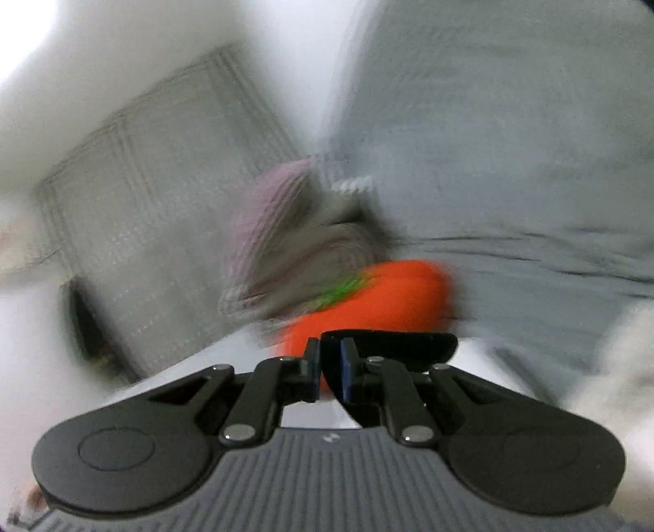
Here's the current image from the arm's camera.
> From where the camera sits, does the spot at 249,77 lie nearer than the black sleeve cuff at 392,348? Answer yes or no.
no
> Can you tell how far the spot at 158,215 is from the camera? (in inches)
89.7 inches
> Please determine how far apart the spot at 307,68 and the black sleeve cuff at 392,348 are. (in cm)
186.0 centimeters
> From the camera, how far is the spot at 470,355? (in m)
0.290 meters
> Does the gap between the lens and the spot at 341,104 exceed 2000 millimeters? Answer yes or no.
no
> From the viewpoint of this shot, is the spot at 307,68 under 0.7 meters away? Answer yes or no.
no
